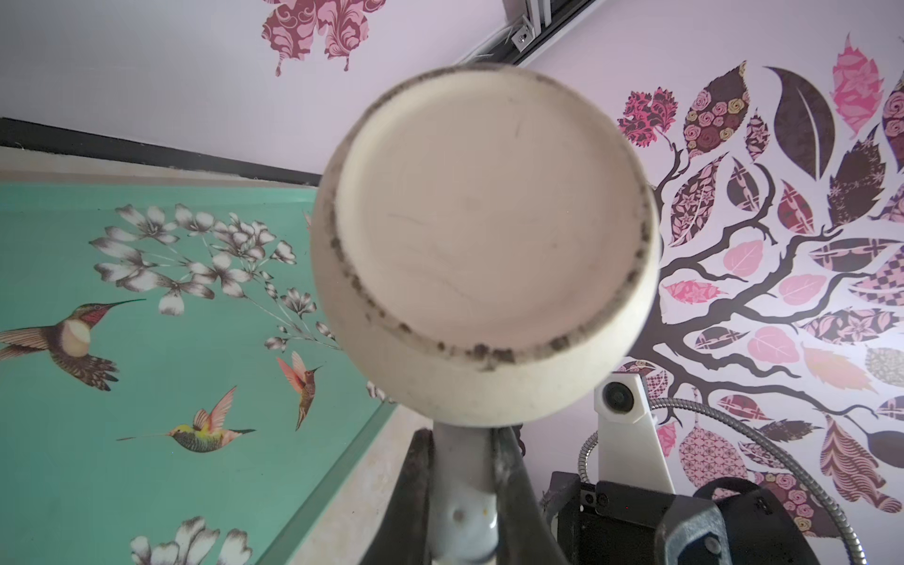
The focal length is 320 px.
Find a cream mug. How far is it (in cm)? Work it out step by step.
Pixel: (485, 226)
Edges: (343, 139), (626, 351)
Span in pixels = sqrt((626 - 343)^2 + (351 - 139)^2) = 354 px
Real span ≈ 6.9 cm
Depth = focal length * real span / span in pixels = 320 * 6.9 / 354 = 6.2 cm
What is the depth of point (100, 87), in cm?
26.7
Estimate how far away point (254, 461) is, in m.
0.261
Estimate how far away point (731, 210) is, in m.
0.495
